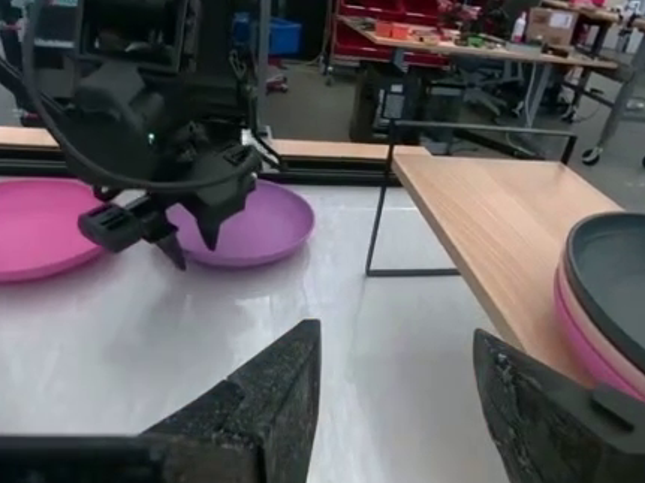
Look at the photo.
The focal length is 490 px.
Prompt: Is 8 centimeters more than the distance from the fingertips to the pink plate near [579, 325]? Return JSON.
Response: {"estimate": false}

